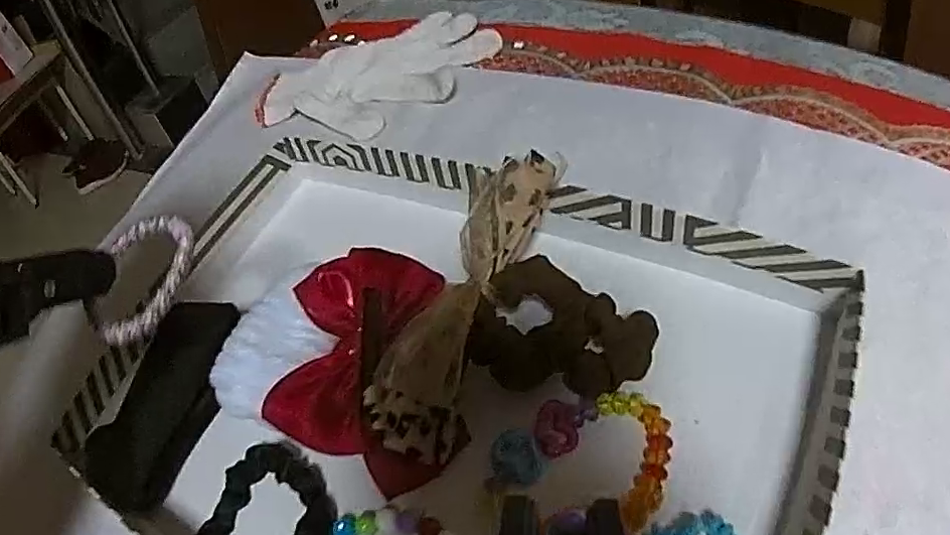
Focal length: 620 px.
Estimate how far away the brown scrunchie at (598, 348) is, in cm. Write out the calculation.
True span ~ 4.5 cm
Edge pixels: (536, 386), (586, 292)
Span in the image = sqrt((586 - 536)**2 + (386 - 292)**2) = 106 px
Distance from the camera = focal length * true span / span in the image = 620 * 4.5 / 106 = 26.3 cm
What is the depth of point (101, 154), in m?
1.875
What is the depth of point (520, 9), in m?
0.465
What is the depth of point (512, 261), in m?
0.259
